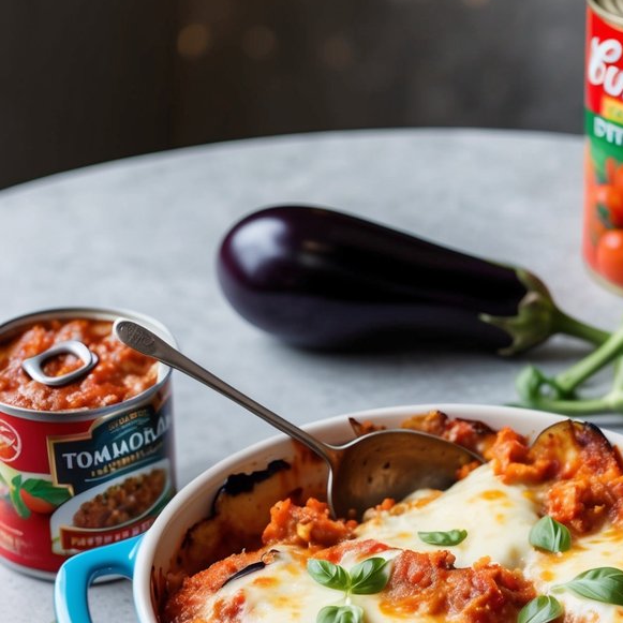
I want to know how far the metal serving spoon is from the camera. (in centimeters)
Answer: 90 centimeters.
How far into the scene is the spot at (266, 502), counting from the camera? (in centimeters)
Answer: 90 centimeters.
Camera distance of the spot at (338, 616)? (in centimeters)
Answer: 81 centimeters.
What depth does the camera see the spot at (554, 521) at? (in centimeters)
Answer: 86 centimeters.
